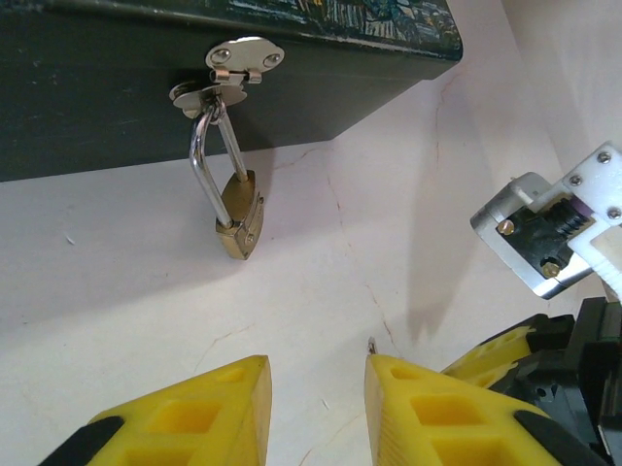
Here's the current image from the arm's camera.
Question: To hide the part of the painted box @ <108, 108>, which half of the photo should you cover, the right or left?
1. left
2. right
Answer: 1

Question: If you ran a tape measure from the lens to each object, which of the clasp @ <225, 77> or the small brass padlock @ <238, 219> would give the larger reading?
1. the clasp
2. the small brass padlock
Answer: 2

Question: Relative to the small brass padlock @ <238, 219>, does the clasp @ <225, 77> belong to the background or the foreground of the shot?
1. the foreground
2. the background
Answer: 1

